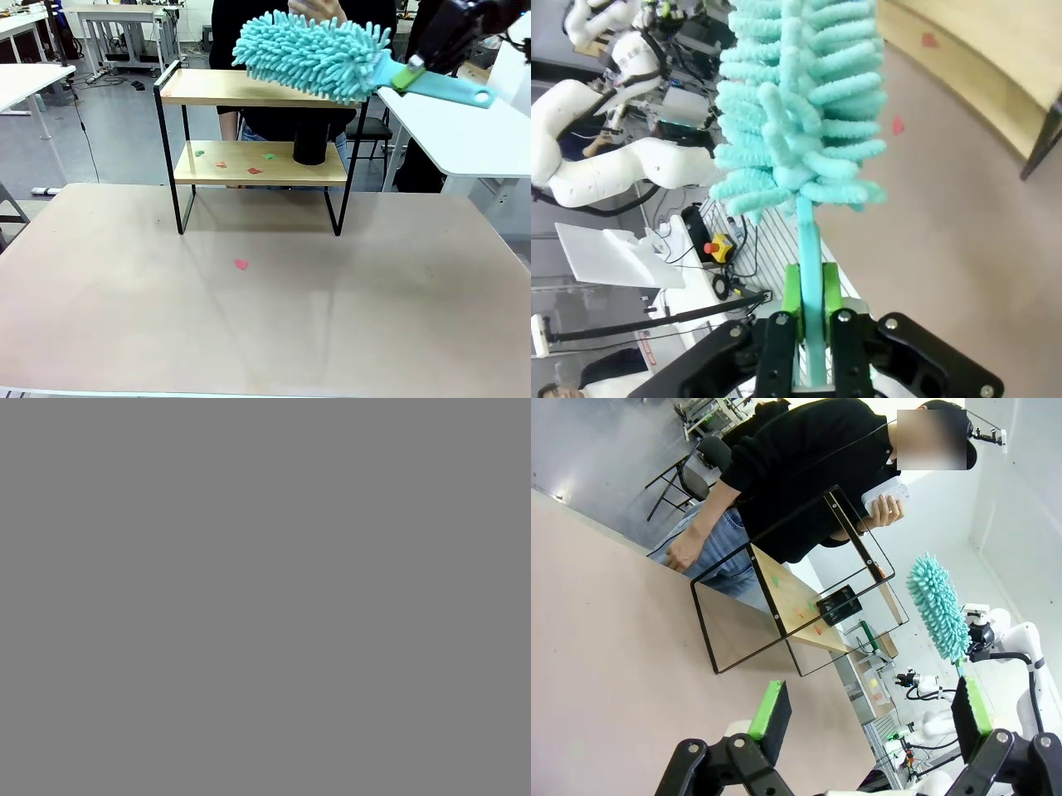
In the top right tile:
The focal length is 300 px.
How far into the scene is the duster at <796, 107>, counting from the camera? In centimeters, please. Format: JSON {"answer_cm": 10.3}
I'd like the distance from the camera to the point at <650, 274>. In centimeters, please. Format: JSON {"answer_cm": 82.5}
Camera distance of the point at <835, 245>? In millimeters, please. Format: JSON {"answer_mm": 632}
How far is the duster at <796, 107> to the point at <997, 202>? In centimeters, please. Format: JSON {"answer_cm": 47.0}
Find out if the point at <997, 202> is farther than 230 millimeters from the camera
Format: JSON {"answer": true}
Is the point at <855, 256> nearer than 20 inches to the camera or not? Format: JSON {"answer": false}
